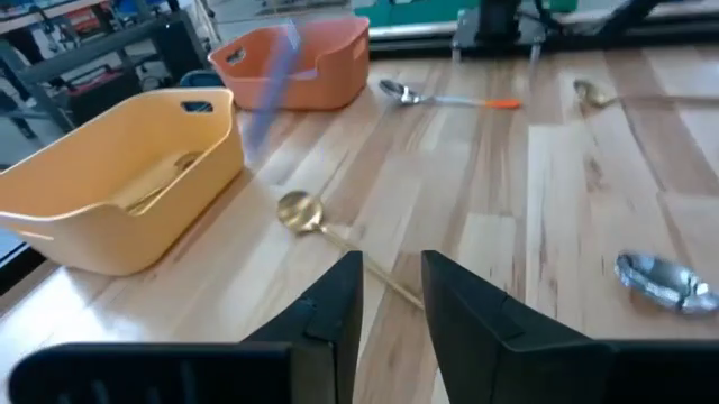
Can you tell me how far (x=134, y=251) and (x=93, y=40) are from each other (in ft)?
11.925

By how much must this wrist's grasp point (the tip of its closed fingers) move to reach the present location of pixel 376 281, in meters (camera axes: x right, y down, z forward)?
(0.000, 0.034, 0.146)

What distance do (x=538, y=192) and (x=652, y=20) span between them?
38.3cm

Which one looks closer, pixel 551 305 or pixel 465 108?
pixel 551 305

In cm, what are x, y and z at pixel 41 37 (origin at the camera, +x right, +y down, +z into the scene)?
(-250.6, -131.5, 281.8)

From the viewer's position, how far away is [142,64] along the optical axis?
3.391 metres

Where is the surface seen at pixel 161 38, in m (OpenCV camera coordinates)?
(-1.767, -1.473, 3.175)

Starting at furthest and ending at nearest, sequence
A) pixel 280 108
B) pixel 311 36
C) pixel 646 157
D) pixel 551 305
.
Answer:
pixel 311 36 → pixel 280 108 → pixel 646 157 → pixel 551 305

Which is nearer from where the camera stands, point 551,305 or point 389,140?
point 551,305

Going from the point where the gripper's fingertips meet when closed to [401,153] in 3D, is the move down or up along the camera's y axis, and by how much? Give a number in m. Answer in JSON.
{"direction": "up", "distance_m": 0.073}

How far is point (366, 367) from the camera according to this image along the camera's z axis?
0.686 feet

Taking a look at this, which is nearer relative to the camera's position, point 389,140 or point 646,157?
point 646,157

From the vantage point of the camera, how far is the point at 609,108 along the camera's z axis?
375 mm

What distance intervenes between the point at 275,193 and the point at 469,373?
1.009ft

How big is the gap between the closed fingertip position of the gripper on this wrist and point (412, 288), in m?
0.143

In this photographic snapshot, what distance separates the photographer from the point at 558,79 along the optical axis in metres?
0.442

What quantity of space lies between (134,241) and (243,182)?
4.91 inches

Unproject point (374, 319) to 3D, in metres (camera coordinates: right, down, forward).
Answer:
(0.008, 0.073, 0.233)

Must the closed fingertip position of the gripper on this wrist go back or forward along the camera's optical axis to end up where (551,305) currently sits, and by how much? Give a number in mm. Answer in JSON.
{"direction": "forward", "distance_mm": 109}

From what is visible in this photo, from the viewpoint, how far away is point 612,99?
15.25 inches

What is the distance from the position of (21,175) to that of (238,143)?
7.27 inches

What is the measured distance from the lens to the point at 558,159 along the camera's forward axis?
1.065 feet

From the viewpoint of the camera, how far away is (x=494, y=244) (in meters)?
0.263

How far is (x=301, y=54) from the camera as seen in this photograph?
1.866ft

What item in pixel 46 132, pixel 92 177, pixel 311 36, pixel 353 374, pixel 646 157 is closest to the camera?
pixel 353 374

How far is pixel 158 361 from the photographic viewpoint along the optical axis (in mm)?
35

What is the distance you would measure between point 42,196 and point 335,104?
319 mm
